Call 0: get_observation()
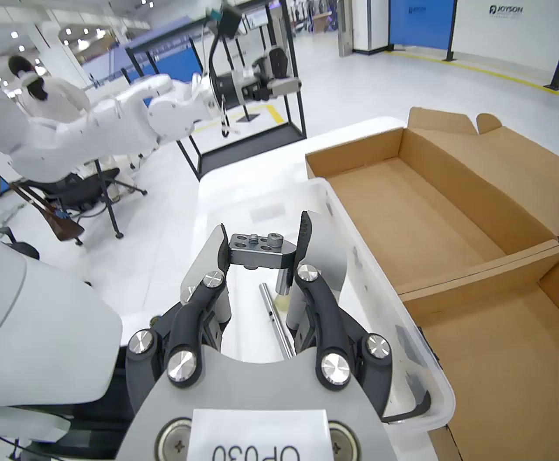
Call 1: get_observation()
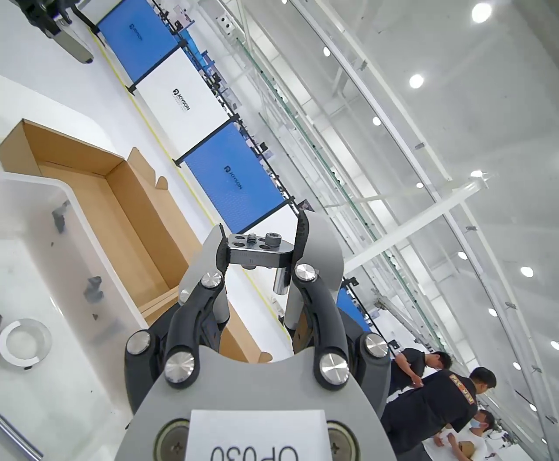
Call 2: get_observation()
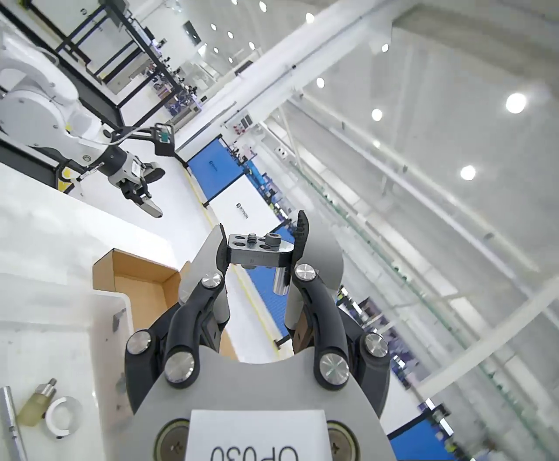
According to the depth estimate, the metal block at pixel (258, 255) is 0.114 meters from the camera.
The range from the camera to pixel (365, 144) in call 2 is 4.551 meters.
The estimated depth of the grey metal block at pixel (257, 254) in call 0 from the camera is 0.114 meters.
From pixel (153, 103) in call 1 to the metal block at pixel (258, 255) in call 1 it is 3.740 meters.
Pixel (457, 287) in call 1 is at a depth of 4.281 meters.
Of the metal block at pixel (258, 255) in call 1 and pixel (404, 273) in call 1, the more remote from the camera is pixel (404, 273) in call 1.
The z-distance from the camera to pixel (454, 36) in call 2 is 2.244 meters.
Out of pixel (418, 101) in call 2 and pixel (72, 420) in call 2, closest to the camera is pixel (72, 420) in call 2.
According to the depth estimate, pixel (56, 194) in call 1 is 0.257 meters from the camera.
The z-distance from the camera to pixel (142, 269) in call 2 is 0.545 meters.
